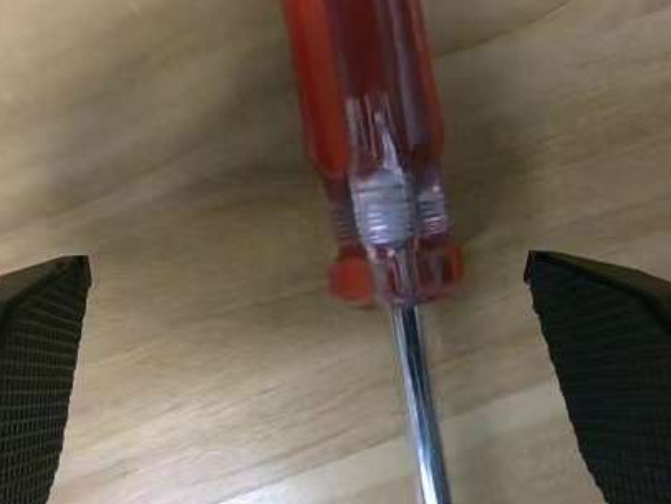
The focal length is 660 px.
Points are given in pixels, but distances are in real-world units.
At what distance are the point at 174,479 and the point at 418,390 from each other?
4.7 cm

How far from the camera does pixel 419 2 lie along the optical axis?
0.354 feet

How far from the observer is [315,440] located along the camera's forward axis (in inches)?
4.77

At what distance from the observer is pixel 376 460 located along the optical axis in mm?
122

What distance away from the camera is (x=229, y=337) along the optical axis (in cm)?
11.8

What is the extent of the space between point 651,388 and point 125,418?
85 millimetres

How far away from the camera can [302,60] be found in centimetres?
10.9

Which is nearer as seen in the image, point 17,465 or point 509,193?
point 17,465

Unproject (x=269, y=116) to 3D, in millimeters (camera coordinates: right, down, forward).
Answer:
(-12, -24, 116)

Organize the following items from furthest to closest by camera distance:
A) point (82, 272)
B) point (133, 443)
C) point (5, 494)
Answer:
1. point (133, 443)
2. point (82, 272)
3. point (5, 494)

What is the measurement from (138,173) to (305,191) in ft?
0.099

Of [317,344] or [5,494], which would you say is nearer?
[5,494]

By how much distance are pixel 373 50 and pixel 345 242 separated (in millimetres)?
32

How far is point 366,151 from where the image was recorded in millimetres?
106

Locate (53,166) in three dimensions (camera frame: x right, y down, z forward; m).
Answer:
(-0.051, -0.015, 0.113)

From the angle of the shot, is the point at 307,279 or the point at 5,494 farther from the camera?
the point at 307,279

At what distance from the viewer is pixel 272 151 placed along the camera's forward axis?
0.116m

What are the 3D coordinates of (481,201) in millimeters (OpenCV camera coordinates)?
(25, -9, 119)

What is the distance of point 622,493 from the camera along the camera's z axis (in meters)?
0.085

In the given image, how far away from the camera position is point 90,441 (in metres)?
0.118

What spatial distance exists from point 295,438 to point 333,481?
0.034 feet

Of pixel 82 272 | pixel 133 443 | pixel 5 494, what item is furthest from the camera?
pixel 133 443
